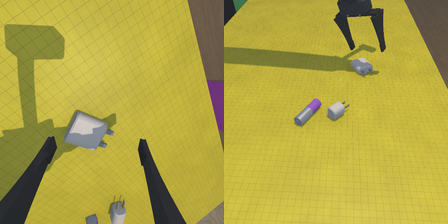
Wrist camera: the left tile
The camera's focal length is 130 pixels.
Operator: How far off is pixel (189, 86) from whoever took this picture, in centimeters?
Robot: ~22.4 cm
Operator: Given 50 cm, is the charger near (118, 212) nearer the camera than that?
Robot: yes
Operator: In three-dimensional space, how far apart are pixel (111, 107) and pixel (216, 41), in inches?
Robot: ~65.1 in
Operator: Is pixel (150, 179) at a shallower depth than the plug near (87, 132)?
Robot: yes
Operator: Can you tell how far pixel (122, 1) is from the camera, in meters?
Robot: ~0.152 m
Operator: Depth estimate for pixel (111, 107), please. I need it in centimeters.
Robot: ~19.3 cm
